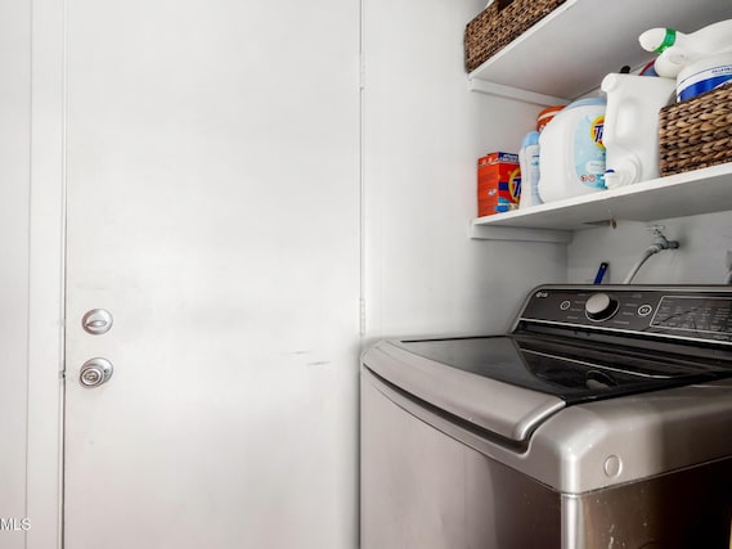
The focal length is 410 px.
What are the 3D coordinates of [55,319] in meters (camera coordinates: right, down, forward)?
(-0.74, 0.11, 0.95)

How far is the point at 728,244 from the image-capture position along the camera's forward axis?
1.12m

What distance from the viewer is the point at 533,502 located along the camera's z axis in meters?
0.54

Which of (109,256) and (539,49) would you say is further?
(539,49)

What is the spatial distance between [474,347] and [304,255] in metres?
0.53

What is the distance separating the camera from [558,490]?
493mm

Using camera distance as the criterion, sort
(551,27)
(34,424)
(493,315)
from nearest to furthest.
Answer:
(34,424) → (551,27) → (493,315)

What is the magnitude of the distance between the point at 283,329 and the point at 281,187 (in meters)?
0.40

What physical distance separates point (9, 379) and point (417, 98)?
1337mm

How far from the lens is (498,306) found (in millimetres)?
1412

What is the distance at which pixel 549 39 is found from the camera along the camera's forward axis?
1.15 meters

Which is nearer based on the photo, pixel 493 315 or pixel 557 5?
pixel 557 5

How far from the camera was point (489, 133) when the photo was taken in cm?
142

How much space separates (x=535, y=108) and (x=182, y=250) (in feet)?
4.28

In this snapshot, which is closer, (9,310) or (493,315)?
(9,310)

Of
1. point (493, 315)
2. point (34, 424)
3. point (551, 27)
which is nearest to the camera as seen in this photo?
point (34, 424)

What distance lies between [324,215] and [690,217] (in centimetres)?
105

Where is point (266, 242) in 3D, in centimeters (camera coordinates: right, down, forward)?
(-28, -9, 112)

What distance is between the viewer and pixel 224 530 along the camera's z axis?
3.48 feet

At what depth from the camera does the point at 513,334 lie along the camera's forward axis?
129cm

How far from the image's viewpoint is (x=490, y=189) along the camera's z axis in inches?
52.4

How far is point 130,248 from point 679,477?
1147 millimetres

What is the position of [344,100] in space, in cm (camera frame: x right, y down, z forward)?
(-7, -52, 122)
